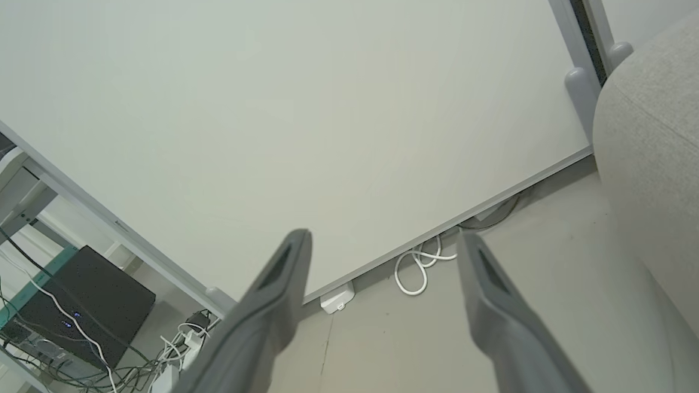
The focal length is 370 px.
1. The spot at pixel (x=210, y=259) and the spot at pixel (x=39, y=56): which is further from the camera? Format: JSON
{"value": "spot at pixel (x=210, y=259)"}
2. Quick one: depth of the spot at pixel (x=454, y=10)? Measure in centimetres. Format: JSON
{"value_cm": 61.3}
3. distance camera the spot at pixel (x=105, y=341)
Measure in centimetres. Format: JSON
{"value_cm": 165.9}
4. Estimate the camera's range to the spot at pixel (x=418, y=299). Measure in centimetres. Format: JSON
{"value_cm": 81.6}
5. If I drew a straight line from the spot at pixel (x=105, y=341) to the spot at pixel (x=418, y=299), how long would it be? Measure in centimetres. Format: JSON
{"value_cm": 154.6}
